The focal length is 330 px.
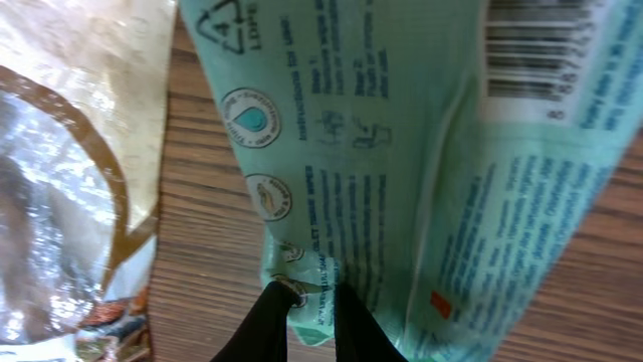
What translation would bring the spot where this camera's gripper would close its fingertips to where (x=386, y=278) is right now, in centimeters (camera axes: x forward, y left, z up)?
(1.4, -2.3, 0.2)

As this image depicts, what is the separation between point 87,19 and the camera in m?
0.078

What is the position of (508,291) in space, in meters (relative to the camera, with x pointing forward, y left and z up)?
(0.108, -0.063, -0.037)

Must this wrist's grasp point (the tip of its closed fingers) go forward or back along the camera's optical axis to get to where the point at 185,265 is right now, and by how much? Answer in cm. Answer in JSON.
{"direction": "forward", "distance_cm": 3.2}

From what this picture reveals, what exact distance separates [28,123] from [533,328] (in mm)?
170

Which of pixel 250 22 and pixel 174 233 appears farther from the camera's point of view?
pixel 174 233

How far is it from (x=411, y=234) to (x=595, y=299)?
0.066m

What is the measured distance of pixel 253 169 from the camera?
0.101 metres

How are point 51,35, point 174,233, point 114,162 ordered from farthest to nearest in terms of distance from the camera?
1. point 174,233
2. point 114,162
3. point 51,35

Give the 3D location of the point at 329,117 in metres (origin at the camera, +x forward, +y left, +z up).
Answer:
(0.090, -0.003, 0.017)

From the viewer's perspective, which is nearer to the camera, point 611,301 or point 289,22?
point 289,22

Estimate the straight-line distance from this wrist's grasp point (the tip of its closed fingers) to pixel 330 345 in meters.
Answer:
0.052

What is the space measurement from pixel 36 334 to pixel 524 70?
0.172 metres

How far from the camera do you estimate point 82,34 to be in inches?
3.11

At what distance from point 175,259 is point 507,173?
4.68 inches

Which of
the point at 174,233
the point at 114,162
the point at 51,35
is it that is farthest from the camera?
the point at 174,233

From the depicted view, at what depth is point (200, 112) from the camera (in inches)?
3.88

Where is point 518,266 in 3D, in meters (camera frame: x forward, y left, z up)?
(0.103, -0.064, -0.028)

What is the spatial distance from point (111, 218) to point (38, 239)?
0.067ft

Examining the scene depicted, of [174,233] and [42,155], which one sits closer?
[42,155]

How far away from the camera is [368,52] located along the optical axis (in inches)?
3.29

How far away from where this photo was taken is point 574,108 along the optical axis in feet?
0.270

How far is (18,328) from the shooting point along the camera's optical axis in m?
0.110

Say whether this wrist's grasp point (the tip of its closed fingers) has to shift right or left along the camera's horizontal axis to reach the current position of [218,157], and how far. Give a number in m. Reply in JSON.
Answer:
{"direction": "left", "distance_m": 0.032}

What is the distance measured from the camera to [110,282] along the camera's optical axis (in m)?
0.118

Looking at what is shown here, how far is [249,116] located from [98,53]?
0.041 m

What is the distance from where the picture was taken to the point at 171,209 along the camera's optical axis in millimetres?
116
